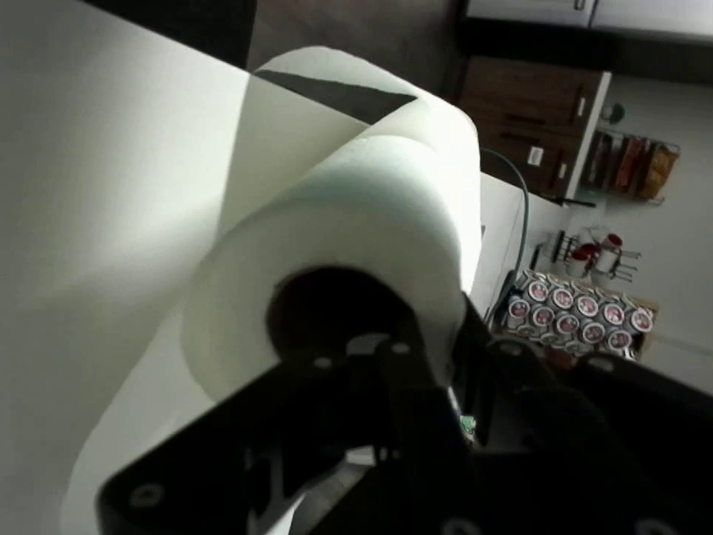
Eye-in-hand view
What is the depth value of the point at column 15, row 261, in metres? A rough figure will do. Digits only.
0.19
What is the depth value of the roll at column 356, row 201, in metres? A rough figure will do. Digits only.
0.15
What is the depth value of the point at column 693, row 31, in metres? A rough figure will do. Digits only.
2.23
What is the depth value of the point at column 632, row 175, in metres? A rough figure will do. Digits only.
2.81
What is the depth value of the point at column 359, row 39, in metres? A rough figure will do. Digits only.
1.91
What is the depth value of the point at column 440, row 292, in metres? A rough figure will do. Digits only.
0.15
